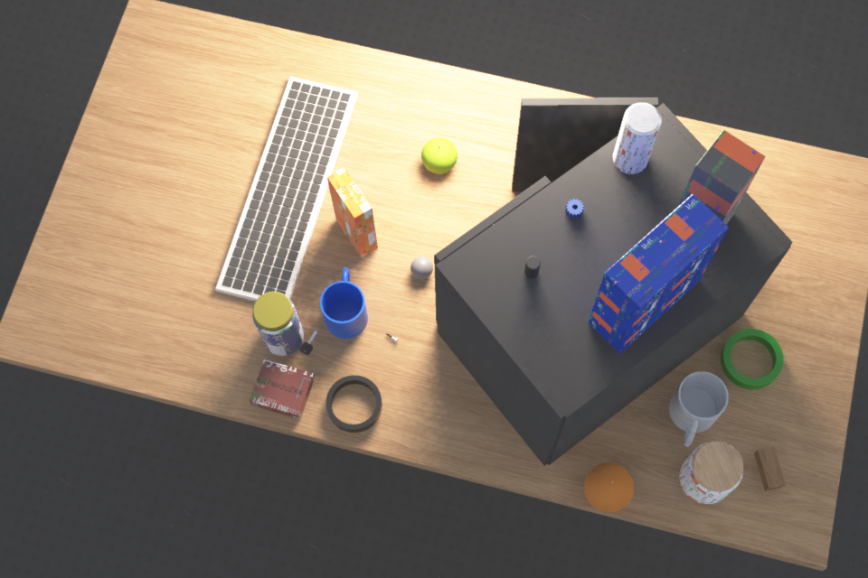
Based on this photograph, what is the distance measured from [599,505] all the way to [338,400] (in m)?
0.467

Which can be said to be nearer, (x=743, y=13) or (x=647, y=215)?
(x=647, y=215)

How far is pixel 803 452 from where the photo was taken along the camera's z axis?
2.050 meters

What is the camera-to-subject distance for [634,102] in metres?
1.911

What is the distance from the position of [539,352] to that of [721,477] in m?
0.390

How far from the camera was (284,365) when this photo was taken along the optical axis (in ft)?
6.838

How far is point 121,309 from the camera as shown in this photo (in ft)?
7.053

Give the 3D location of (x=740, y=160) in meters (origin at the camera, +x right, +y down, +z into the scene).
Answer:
(0.411, -0.173, 1.660)

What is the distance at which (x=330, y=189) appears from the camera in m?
2.069

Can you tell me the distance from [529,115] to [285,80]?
0.569 meters

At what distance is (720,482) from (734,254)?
367 mm

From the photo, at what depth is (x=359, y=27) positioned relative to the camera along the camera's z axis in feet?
10.597

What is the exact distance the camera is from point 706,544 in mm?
2765

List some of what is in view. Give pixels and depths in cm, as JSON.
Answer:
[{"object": "box", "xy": [655, 273], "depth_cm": 159.8}, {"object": "jar", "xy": [278, 323], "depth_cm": 198.5}]

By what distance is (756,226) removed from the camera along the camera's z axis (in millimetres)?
1838

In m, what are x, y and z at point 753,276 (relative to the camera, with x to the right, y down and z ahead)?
(0.471, -0.018, 1.825)

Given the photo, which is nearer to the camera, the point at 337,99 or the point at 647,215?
the point at 647,215
